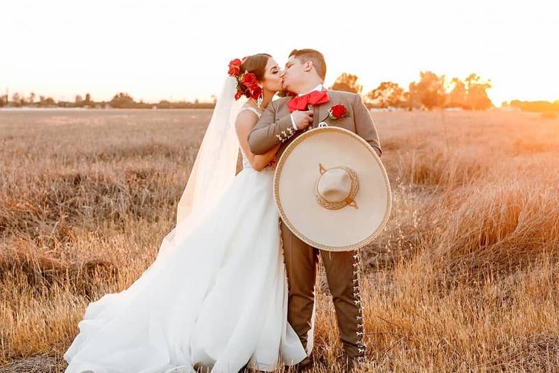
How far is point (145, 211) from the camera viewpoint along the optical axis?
8046 mm

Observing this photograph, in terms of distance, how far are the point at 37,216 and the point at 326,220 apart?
206 inches

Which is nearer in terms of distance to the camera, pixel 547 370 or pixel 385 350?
pixel 547 370

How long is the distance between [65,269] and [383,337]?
124 inches

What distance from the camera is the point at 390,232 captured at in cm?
637

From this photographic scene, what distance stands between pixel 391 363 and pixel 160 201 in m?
5.52

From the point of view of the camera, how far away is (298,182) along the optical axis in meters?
3.46

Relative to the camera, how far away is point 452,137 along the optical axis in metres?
18.5

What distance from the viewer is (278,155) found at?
3.69 m

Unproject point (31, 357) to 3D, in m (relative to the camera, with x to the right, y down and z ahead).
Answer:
(-1.74, 1.20, 3.96)

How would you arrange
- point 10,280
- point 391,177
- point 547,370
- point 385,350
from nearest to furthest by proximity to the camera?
1. point 547,370
2. point 385,350
3. point 10,280
4. point 391,177

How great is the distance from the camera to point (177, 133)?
81.6 feet

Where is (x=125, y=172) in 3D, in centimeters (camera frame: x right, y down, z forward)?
(-271, -25, 992)

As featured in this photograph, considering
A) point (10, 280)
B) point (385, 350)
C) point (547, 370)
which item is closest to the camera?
point (547, 370)

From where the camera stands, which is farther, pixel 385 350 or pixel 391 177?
pixel 391 177

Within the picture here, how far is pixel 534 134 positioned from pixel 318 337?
1778 centimetres

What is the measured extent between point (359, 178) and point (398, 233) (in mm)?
3070

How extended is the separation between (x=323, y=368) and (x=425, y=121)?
3083cm

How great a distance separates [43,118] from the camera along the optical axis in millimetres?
44194

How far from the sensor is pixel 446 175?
969 cm

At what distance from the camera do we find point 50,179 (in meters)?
8.82

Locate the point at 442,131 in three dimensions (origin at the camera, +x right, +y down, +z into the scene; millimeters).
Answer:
(6225, -2080, 21569)

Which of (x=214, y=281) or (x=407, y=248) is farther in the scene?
(x=407, y=248)
